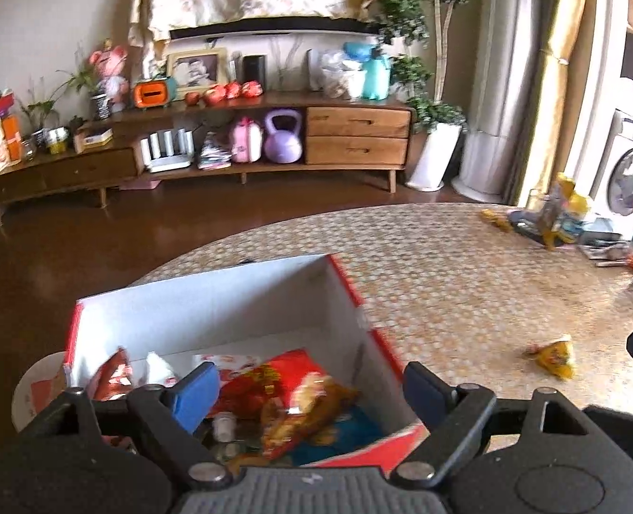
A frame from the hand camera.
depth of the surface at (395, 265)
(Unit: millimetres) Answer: 552
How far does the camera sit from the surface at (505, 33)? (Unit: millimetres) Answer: 1319
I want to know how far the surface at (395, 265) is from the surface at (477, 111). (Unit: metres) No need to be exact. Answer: 1.56
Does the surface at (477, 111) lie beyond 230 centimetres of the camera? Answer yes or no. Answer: No
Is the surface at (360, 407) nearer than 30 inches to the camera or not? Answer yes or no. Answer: Yes
